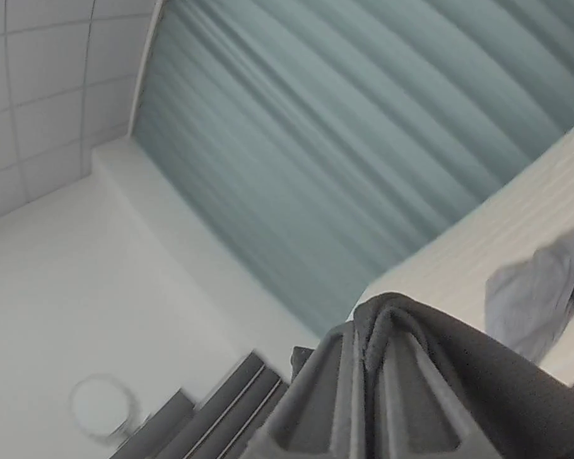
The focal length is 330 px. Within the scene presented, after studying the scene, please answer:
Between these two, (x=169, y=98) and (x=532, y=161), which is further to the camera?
(x=169, y=98)

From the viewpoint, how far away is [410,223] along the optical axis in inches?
71.99

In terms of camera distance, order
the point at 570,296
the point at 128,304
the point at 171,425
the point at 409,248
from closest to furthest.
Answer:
the point at 570,296
the point at 409,248
the point at 171,425
the point at 128,304

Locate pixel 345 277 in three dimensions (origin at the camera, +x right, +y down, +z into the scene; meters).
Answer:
(0.421, 0.359, 2.394)

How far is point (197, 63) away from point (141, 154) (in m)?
1.38

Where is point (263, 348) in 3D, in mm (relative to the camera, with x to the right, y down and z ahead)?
(-219, 1039, 2888)

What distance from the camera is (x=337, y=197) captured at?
2053 mm

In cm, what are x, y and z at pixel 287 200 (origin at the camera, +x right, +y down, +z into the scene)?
(0.0, -20.0, 233.4)

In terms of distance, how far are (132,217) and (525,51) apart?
10.754ft

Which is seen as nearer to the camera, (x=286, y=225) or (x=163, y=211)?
(x=286, y=225)

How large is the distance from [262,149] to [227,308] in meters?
1.46

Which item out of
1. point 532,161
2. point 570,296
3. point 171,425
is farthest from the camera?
point 171,425

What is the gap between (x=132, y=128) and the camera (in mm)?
3185

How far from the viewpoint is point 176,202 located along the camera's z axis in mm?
3184

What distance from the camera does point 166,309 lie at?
302.7 centimetres

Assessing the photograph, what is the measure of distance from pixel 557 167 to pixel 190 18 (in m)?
2.42

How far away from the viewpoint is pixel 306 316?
295.9 centimetres

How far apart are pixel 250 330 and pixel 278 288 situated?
438 millimetres

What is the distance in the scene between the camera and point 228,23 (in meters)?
1.88

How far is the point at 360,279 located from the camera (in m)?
2.31

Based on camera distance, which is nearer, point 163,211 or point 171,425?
point 171,425

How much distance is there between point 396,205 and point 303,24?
1.17 m

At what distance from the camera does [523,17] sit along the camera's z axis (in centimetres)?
94.2
